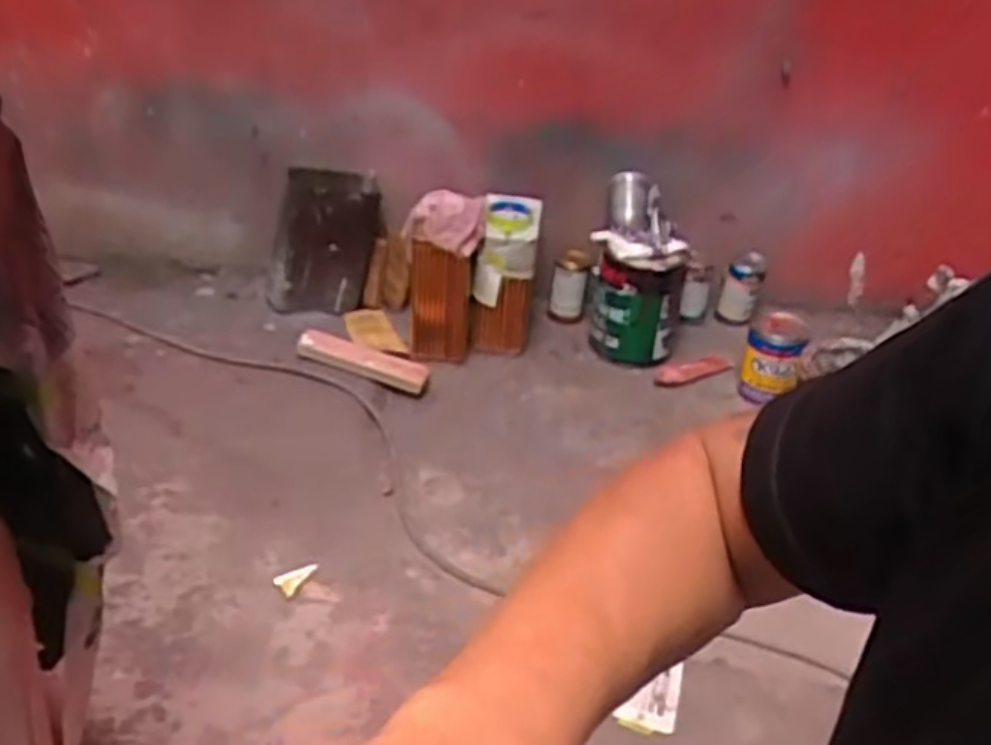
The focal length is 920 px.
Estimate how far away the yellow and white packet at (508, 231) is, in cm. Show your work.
Opposite edges: (515, 196), (507, 276)
Real span ≈ 14.2 cm
Span in the image = √((515 − 507)² + (276 − 196)²) = 80 px
Depth = focal length × real span / span in the image = 920 × 14.2 / 80 = 163.3 cm
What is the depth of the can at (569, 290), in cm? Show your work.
Opposite edges: (575, 249), (563, 322)
Real span ≈ 14.3 cm
Span in the image = √((575 − 563)² + (322 − 249)²) = 74 px
Depth = focal length × real span / span in the image = 920 × 14.3 / 74 = 177.8 cm
